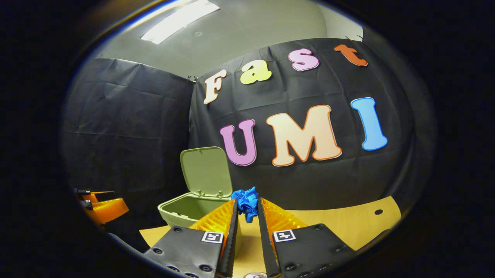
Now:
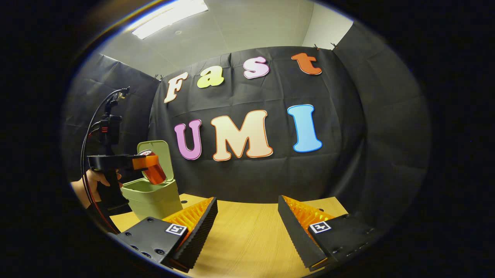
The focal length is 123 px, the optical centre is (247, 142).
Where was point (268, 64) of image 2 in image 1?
[315, 56]
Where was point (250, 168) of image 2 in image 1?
[316, 173]
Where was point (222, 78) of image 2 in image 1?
[270, 72]
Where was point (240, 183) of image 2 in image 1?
[304, 190]
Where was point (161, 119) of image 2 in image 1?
[203, 122]
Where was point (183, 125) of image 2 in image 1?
[231, 127]
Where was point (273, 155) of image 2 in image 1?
[341, 156]
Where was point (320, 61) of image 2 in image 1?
[361, 53]
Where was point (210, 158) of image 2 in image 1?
[267, 164]
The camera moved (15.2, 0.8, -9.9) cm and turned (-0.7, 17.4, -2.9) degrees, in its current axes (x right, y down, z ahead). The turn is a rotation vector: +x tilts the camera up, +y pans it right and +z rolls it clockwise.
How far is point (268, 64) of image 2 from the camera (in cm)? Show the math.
Match in image 1: (315, 56)
Lens distortion: too large to triangulate
Depth by eye ≈ 75.2 cm
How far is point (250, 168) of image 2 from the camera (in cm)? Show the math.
Match in image 1: (316, 173)
Lens distortion: too large to triangulate
Depth by eye ≈ 72.9 cm
